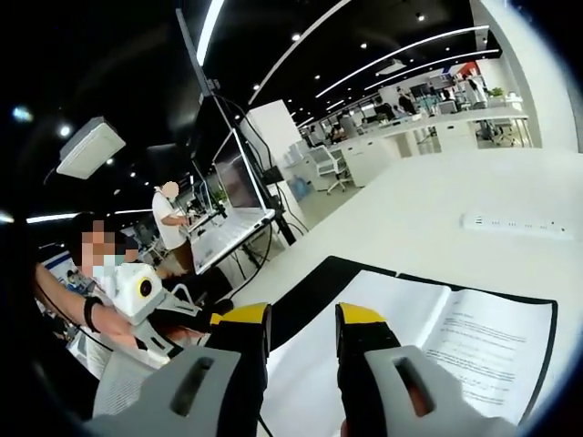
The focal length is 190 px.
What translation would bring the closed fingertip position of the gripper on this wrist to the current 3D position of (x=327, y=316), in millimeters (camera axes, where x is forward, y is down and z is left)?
(162, 92, -43)

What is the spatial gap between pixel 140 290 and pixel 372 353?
240 mm

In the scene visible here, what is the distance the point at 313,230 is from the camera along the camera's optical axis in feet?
2.034

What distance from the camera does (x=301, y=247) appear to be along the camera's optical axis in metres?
0.559

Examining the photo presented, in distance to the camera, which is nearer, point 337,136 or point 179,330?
point 179,330

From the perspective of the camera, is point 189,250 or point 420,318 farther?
point 189,250

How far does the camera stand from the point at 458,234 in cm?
27.9

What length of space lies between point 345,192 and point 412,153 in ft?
4.343

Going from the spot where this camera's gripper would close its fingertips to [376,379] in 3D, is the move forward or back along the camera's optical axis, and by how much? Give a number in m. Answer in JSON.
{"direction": "back", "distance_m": 0.079}

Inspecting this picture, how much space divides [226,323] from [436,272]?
0.309 metres

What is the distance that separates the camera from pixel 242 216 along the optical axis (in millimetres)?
609

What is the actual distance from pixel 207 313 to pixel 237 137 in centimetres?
40.5

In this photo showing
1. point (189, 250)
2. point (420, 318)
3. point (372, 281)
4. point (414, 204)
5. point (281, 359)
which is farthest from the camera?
point (189, 250)

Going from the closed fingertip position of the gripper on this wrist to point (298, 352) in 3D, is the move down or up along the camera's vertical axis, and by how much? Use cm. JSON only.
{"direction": "down", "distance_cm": 13.3}

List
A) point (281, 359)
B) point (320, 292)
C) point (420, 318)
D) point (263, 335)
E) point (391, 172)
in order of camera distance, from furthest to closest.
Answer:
1. point (391, 172)
2. point (320, 292)
3. point (281, 359)
4. point (420, 318)
5. point (263, 335)

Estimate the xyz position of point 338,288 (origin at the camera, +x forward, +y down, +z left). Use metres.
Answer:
(0.339, 0.122, -0.073)

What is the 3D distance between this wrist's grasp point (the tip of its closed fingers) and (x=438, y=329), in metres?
0.180

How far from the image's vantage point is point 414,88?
3.479 m

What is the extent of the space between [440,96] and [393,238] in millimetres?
4946

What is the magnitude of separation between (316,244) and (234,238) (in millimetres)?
223

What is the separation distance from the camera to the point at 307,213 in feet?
9.917

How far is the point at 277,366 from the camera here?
0.230 meters

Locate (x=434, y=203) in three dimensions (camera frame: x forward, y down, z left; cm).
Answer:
(41.0, -5.0, -35.2)

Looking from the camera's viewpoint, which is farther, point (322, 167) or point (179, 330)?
point (322, 167)

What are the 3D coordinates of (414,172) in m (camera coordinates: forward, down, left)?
(0.655, -0.202, -0.461)

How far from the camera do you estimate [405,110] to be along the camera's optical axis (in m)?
3.776

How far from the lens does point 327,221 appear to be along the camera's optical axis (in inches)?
24.95
